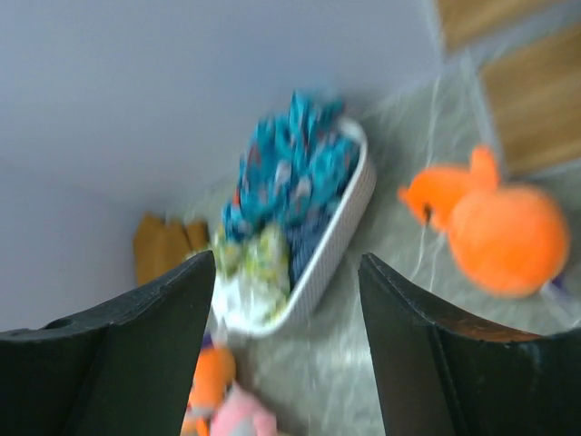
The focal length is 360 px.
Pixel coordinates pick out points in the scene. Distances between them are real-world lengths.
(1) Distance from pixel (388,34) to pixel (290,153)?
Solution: about 23.2 cm
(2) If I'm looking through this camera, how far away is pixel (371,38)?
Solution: about 52.1 cm
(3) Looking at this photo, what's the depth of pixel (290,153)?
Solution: about 60.5 cm
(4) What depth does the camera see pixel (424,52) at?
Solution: about 53.4 cm
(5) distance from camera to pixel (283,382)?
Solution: about 56.7 cm
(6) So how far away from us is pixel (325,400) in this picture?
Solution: about 51.1 cm
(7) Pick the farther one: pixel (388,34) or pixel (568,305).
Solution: pixel (388,34)
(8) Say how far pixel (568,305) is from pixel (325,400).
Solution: about 33.0 cm
